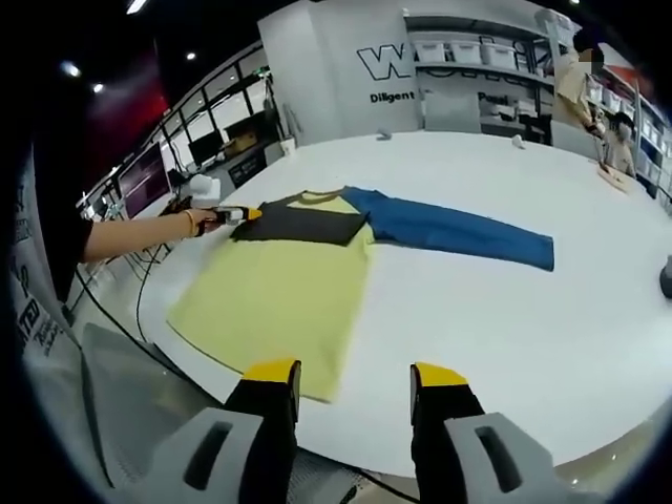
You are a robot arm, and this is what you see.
1. Which is nearer to the camera, would you say: point column 361, row 86 or point column 161, row 311? Answer in a sentence.
The closer one is point column 161, row 311.
2. What's the 3D distance point column 264, row 150 to point column 238, row 341? Tell me briefly.
Looks like 101.9in.
3. Estimate the extra distance from the camera to point column 264, row 150 compared with point column 231, row 300. Tell me briefly.
Looks like 75.7in.
4. Camera-to-point column 340, row 378 range? Tell me briefly.
8.0in.
5. Need depth of point column 238, row 341 from the camera. Tell me briefly.
Roughly 10.2in.
6. For the log: distance between point column 231, row 300 and point column 361, row 86? Answer in a sentence.
I get 110.2in.
7. Estimate the camera's range to point column 287, row 303. Tell me briefly.
Around 11.5in.
